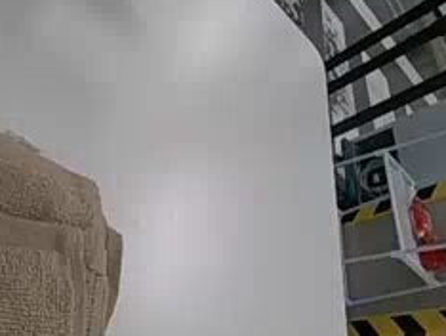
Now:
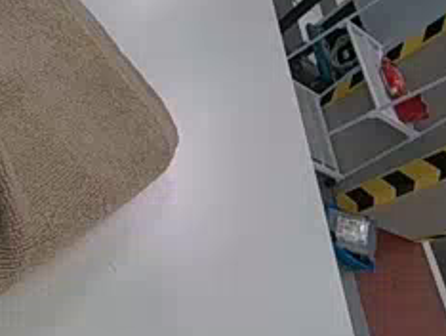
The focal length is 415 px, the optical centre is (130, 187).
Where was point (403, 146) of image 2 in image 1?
[420, 291]
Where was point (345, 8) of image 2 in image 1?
[383, 135]
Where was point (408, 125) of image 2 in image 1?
[430, 273]
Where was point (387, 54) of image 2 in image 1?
[419, 192]
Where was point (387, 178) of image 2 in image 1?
[397, 319]
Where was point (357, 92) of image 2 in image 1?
[381, 221]
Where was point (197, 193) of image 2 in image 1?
out of view
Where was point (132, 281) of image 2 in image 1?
out of view
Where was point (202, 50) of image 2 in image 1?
[258, 241]
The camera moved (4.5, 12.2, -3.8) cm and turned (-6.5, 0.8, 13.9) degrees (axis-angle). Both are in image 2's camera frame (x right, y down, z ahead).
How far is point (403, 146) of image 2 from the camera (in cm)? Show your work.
Same point in image 1: (420, 291)
Lens distortion: too large to triangulate
Depth by eye ≈ 184.1 cm
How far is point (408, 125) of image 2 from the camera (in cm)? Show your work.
Same point in image 1: (430, 273)
Lens distortion: small
Without the rotation = (430, 273) rotated by (6.5, -0.8, -13.9) degrees = (425, 153)
Disparity in y = 153 - 125 = 28 px
Pixels from centre = 153 - 187 = -34 px
Depth = (focal length × move down - pixels from centre × move ahead) / disparity = (415 × 12.2 - (-34) × (-3.8)) / 28 = (5063 - 129.2) / 28 = 4933.8 / 28 = 176.2 cm
